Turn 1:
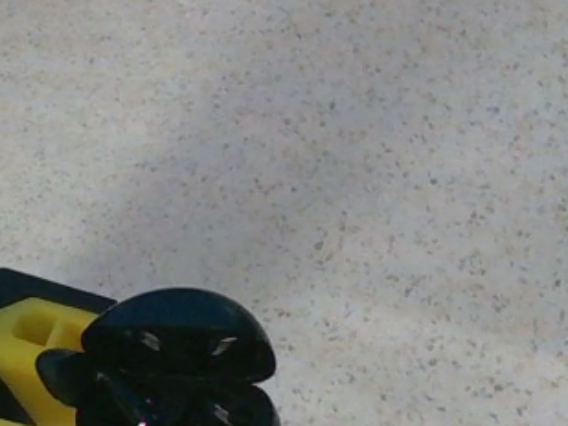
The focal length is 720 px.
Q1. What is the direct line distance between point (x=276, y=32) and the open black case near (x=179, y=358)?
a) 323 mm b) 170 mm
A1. a

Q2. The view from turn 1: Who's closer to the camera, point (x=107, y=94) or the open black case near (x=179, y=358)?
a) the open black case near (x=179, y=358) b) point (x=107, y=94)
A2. a

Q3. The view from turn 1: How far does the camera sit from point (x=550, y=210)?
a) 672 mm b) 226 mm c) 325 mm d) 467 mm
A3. c

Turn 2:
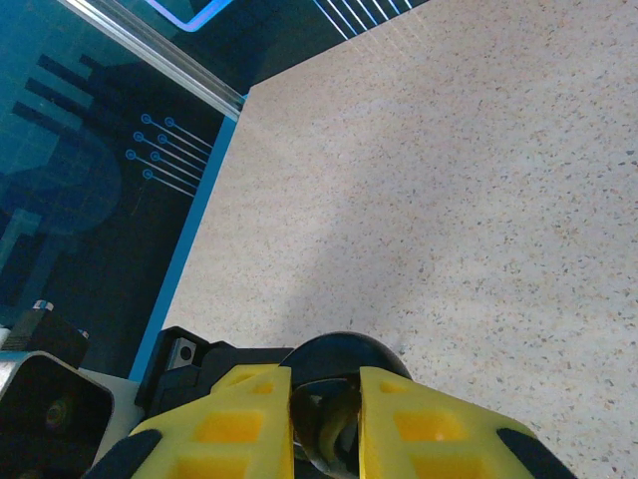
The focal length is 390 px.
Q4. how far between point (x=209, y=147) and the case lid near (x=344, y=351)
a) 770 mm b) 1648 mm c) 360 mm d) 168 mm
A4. a

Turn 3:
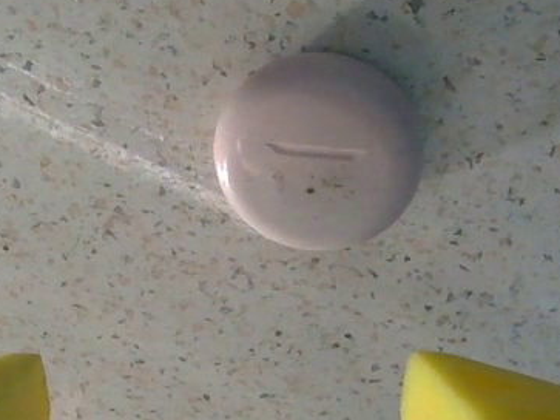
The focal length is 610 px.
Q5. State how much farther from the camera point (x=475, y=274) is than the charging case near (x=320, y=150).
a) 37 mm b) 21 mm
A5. a

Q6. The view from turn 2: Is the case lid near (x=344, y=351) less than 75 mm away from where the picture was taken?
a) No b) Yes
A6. a

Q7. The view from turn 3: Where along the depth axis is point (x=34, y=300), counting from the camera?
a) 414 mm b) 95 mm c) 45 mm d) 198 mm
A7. d

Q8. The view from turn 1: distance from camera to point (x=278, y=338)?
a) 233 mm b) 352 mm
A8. b

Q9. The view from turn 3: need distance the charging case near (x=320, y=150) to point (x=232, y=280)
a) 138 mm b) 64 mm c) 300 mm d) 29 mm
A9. b

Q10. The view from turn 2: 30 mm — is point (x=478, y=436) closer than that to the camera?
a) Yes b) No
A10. b

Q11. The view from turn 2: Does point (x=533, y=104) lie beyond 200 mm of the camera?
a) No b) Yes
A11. b

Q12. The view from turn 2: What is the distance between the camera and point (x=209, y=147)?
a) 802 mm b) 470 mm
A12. a

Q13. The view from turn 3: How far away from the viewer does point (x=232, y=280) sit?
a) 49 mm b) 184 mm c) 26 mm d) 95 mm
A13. b

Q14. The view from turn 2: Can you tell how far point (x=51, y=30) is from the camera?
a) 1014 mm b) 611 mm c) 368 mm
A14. b

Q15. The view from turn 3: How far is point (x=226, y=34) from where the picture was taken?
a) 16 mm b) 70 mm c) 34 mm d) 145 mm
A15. d

